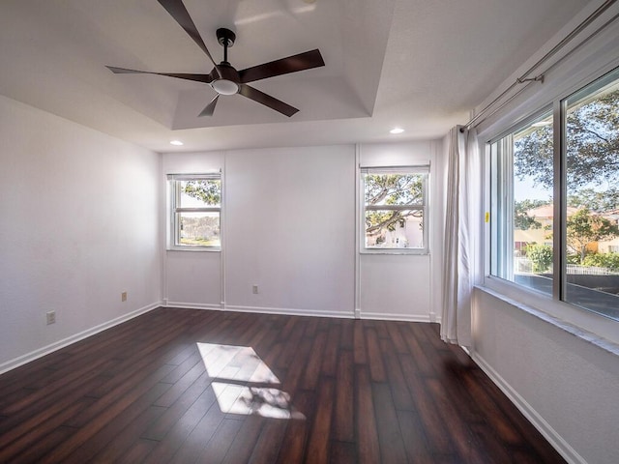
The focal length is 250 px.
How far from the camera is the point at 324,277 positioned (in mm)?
3438

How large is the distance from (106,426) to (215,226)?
2.62m

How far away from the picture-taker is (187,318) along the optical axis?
11.0ft

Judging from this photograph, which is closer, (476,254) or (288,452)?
(288,452)

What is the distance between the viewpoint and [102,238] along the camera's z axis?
9.84 feet

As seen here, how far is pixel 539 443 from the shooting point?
56.9 inches

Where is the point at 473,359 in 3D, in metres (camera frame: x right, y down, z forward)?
(1.54, 1.20, 2.32)

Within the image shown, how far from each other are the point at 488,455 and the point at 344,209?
2.60 meters

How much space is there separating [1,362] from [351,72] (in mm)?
3935

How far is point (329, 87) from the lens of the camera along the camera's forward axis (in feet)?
8.05

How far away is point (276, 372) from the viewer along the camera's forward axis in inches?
83.5

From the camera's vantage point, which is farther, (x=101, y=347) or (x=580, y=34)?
(x=101, y=347)

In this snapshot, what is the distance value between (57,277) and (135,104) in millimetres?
1939

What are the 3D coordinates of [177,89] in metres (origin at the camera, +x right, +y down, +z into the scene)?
(-1.42, -1.53, 2.65)

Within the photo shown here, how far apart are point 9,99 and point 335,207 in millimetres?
3346

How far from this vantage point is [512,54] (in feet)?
5.18

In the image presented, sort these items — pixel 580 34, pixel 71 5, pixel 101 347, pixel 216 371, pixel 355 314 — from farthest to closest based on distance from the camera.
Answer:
1. pixel 355 314
2. pixel 101 347
3. pixel 216 371
4. pixel 71 5
5. pixel 580 34

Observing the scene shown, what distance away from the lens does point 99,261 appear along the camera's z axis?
9.71ft

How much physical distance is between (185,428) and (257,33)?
9.08ft

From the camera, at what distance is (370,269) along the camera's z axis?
132 inches

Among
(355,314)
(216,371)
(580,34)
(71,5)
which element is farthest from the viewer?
(355,314)

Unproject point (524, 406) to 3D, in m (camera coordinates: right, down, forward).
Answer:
(1.44, 1.17, 1.65)

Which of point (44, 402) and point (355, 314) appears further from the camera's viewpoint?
point (355, 314)
